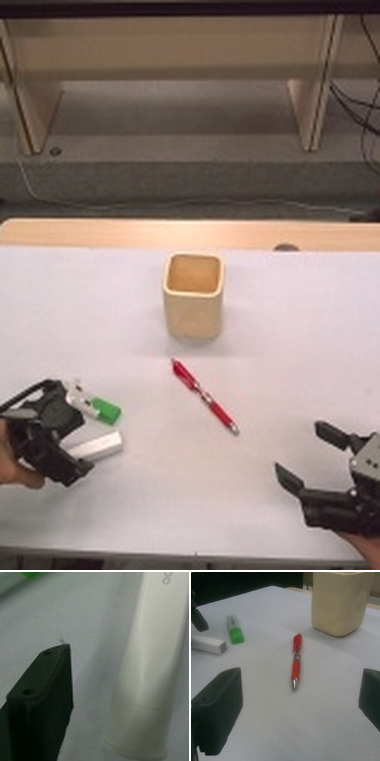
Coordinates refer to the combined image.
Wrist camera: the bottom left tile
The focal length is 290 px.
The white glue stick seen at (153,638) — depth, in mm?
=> Around 103 millimetres
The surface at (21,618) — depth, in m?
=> Around 0.130 metres
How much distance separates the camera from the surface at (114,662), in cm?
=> Around 12.5 centimetres
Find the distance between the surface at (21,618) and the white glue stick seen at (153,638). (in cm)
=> Around 6.1 centimetres
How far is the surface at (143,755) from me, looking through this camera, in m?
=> Around 0.110 metres
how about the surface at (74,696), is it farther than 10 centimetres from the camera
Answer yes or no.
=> Yes
